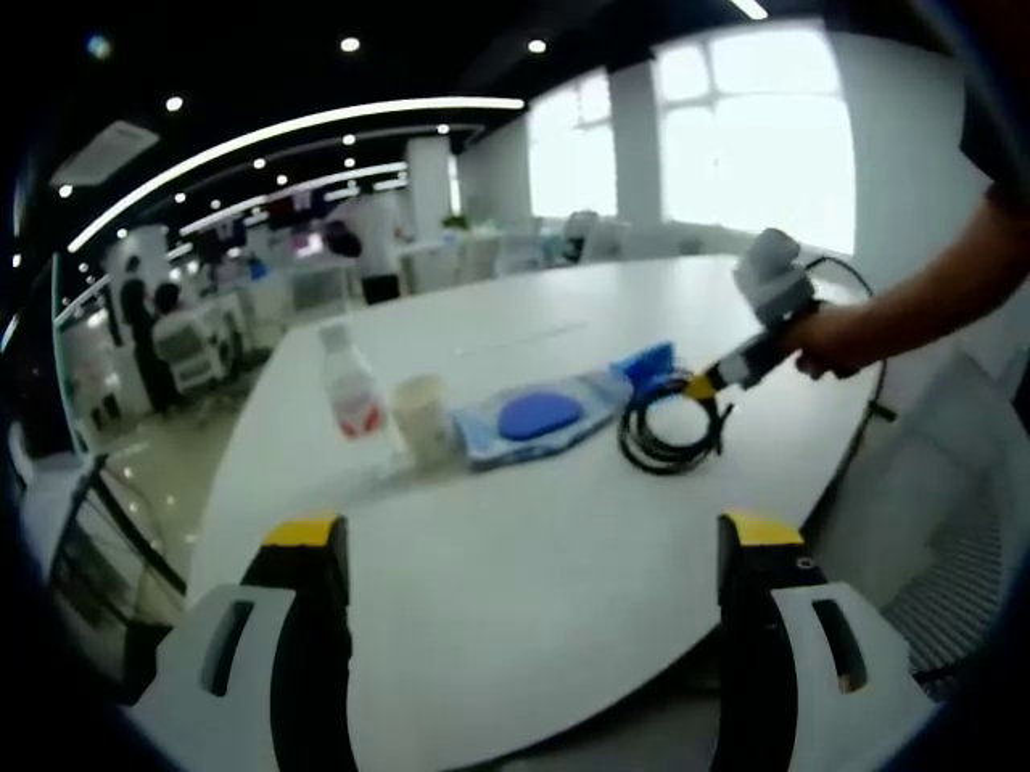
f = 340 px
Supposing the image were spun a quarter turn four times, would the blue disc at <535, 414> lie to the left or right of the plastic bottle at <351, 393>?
Right
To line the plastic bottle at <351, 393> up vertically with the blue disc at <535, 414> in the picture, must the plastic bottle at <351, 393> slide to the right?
Yes
